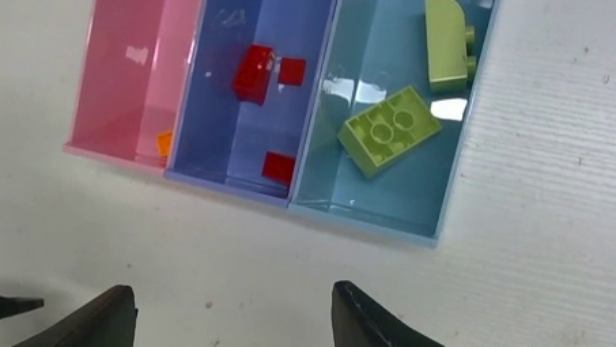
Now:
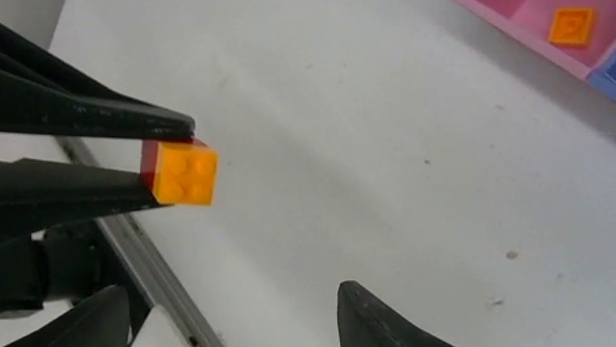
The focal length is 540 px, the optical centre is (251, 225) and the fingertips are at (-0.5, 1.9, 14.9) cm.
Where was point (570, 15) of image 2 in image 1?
[165, 137]
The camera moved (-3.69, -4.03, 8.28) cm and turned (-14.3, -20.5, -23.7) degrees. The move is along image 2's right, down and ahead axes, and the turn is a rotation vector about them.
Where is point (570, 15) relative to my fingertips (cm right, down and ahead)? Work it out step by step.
Same point in image 1: (165, 137)
Lens distortion: small
Corrected for the turn = (165, 137) rotated by (14.3, 20.5, 23.7) degrees = (434, 0)
Shift in x = 434 - 570 = -136 px
Pixels from centre = 434 - 251 = 183 px
Depth = (focal length · move right - pixels from centre · move ahead) / shift = (540 · (-3.69) - 183 · 8.28) / (-136) = (-1992.6 - 1515.24) / (-136) = -3507.84 / (-136) = 25.8 cm
Right of the camera ≈ 15.5 cm
Down from the camera ≈ -10.2 cm
Offset = (right, down, depth) - fingertips = (15.5, -10.2, 25.8) - (-0.5, 1.9, 14.9) = (16.0, -12.1, 10.9) cm
Is that point where the fingertips would close? no
